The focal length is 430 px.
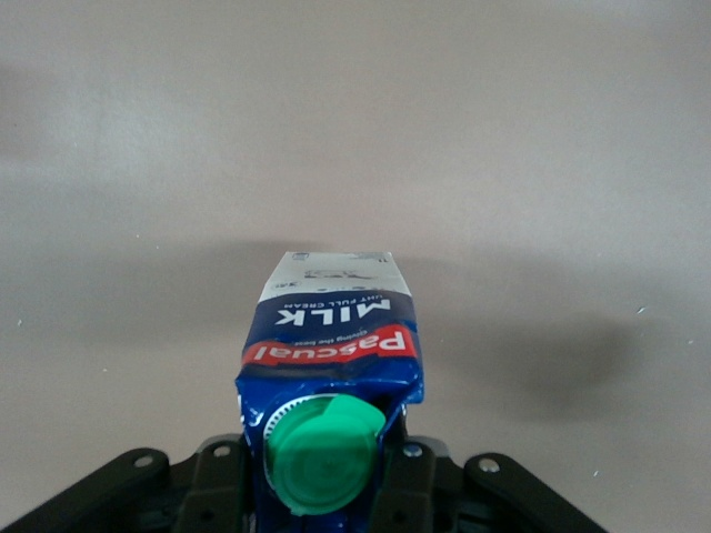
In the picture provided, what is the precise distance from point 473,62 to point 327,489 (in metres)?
0.37

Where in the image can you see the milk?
[332,332]

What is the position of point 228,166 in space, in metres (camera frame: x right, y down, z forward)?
(-0.114, -0.092, 0.373)

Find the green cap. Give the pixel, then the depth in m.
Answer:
[322, 454], 0.115 m

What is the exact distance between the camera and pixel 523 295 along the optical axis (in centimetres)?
41.4

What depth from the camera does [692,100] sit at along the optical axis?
39.6cm

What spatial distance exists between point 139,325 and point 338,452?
1.102 feet

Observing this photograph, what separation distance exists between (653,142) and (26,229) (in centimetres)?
57.1

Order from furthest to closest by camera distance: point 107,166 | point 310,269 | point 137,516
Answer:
point 107,166, point 310,269, point 137,516

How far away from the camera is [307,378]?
12.0cm

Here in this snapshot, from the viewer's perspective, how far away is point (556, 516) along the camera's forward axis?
89 mm

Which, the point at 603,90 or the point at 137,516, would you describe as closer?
the point at 137,516

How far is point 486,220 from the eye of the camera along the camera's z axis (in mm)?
399

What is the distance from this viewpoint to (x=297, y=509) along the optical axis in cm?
11.5

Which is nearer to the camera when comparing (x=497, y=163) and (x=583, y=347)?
(x=497, y=163)

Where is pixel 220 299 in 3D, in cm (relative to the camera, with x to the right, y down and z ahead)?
(-12.6, 2.5, 39.1)

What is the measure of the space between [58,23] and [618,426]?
2.092 feet

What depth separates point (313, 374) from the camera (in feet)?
0.40

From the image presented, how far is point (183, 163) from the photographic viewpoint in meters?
0.37
